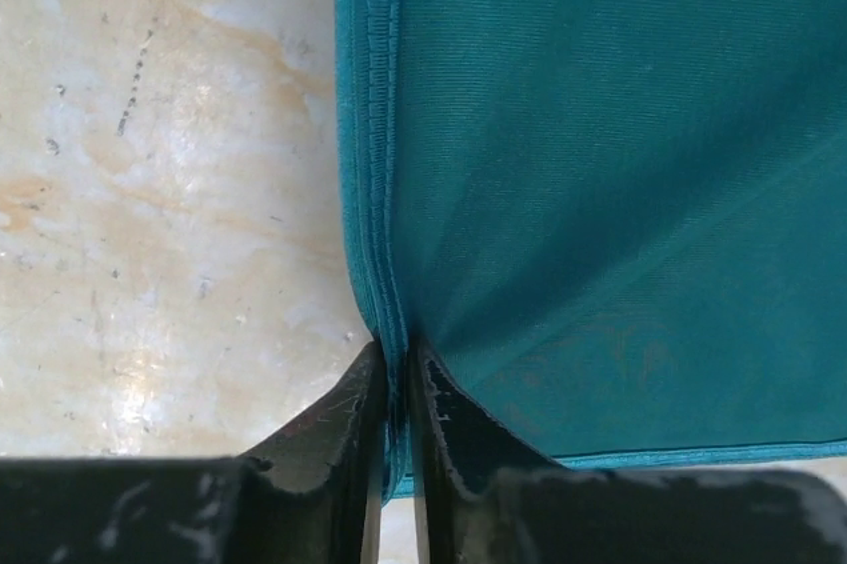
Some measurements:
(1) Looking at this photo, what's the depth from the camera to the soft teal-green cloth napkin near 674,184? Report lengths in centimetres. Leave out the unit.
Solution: 13.1
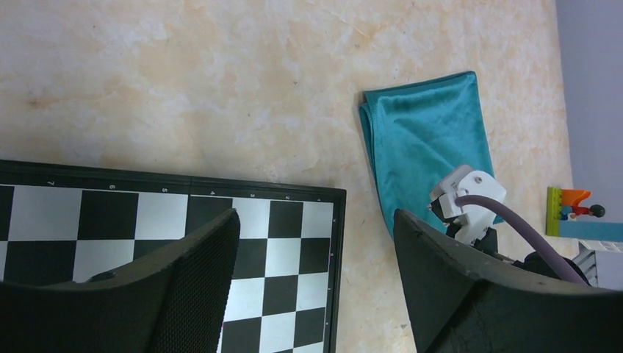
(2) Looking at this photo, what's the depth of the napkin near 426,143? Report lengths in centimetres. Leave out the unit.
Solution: 43.8
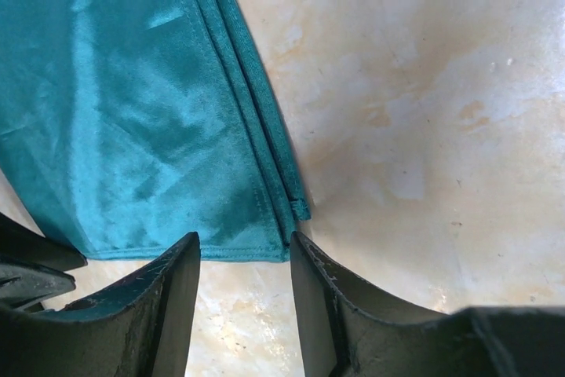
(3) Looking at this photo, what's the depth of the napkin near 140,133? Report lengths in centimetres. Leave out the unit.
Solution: 18.2
